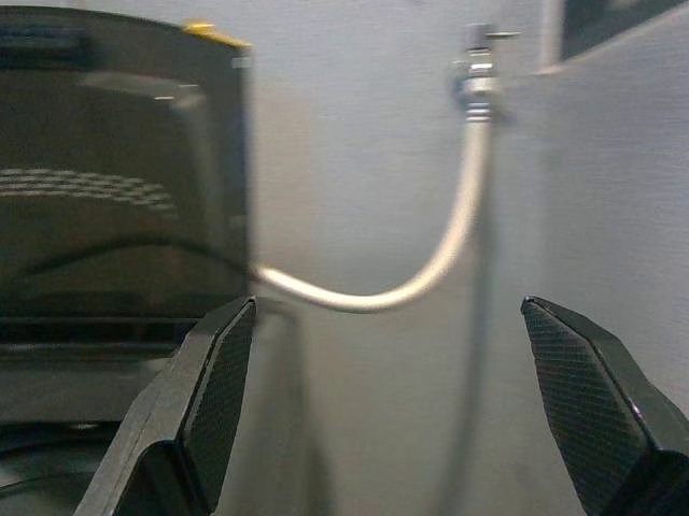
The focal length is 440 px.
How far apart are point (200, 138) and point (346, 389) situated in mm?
385

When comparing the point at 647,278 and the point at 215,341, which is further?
the point at 647,278

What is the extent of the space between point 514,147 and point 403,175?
14.2 centimetres

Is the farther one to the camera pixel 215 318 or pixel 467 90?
pixel 467 90

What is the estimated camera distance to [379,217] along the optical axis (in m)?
0.562

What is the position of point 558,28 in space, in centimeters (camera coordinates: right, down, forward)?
(25.3, -26.6, 51.2)

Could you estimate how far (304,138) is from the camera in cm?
54.7

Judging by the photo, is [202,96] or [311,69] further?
[311,69]

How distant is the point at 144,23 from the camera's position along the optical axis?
362 mm

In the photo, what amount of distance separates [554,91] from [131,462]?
23.08 inches

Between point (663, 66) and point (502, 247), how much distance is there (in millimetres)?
257

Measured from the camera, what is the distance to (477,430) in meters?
0.614

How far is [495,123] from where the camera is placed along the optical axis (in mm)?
540

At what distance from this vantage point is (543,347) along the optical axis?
10.3 cm

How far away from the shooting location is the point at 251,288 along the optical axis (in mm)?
399

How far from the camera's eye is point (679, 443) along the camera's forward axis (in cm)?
6.5

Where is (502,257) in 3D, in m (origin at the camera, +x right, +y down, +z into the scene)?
(0.206, 0.006, 0.567)
